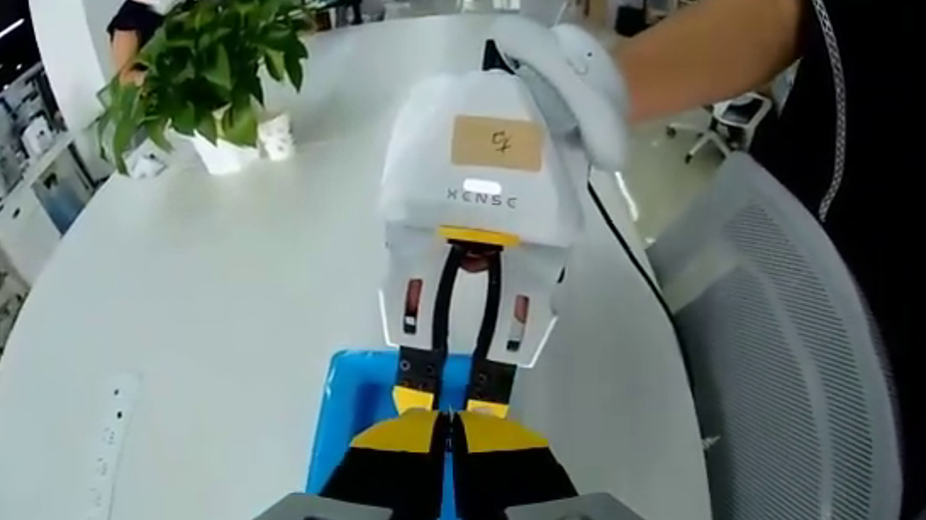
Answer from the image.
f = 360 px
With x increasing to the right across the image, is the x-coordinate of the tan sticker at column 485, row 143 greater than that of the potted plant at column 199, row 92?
Yes
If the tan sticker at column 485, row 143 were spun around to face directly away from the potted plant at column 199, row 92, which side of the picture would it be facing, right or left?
Right
